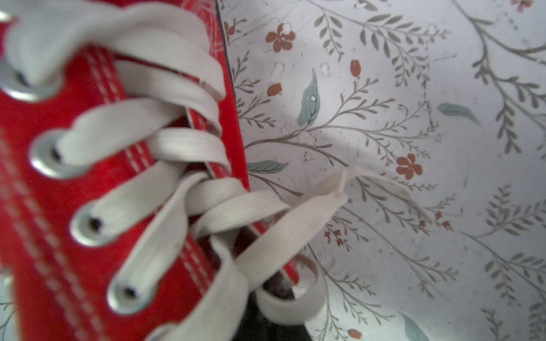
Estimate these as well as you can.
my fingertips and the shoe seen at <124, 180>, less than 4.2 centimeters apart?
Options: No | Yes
No
